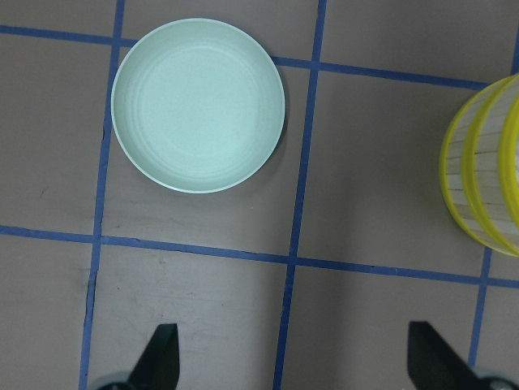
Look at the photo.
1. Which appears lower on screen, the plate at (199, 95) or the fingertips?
the fingertips
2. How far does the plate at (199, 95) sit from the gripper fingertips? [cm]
35.3
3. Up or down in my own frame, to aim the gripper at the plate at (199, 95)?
up
